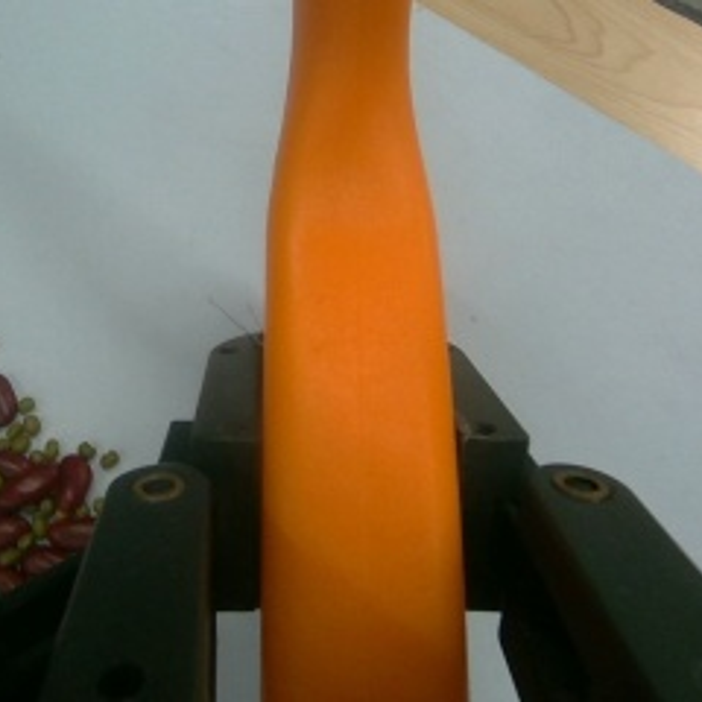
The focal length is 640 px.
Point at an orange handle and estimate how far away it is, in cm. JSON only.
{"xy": [364, 574], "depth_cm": 6.9}
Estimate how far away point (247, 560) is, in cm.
7.9
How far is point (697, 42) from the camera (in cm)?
27.0
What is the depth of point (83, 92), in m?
0.22
